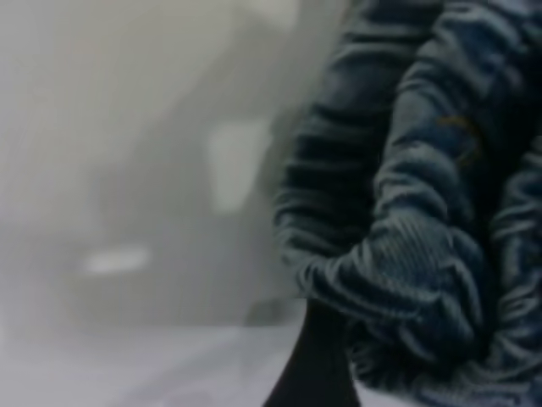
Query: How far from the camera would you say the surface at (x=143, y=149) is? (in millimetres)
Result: Maybe 105 mm.
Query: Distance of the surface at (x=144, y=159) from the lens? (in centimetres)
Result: It's 10.5 cm away.
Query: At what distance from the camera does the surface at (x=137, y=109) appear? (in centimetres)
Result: Approximately 10.3 cm.
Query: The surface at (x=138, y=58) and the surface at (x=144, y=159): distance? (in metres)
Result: Looks like 0.020 m.
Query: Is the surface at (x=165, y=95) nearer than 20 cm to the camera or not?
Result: yes
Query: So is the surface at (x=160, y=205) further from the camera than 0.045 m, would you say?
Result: yes
